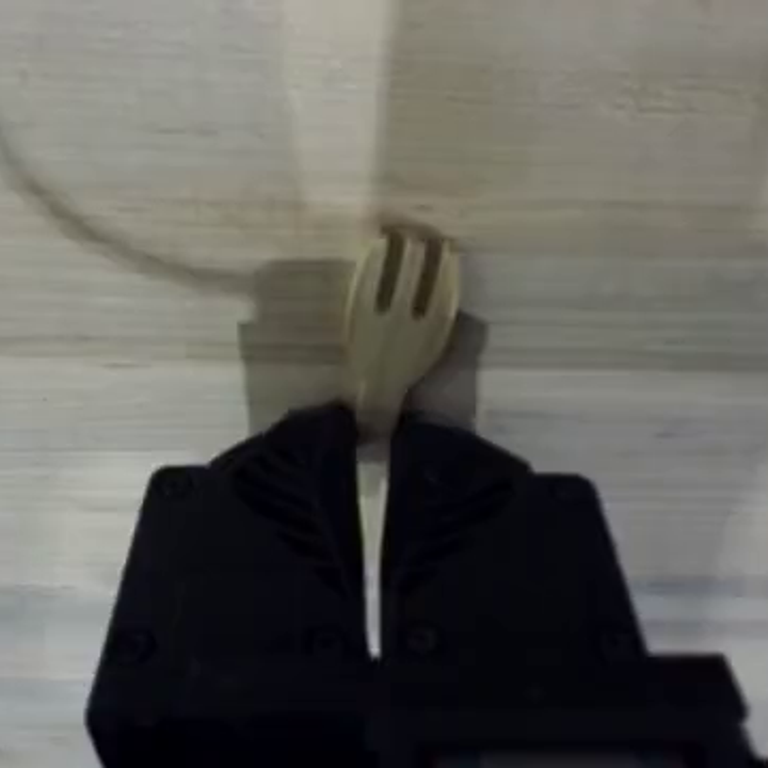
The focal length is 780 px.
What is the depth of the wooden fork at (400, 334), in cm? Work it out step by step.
True size: about 2.4 cm
Edge pixels: (346, 327), (445, 340)
Size in the image = sqrt((445 - 346)^2 + (340 - 327)^2) = 100 px
Distance from the camera = focal length * true size / size in the image = 780 * 2.4 / 100 = 18.7 cm
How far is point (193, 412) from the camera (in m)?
0.209
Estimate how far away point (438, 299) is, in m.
0.181
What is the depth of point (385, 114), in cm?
16.0
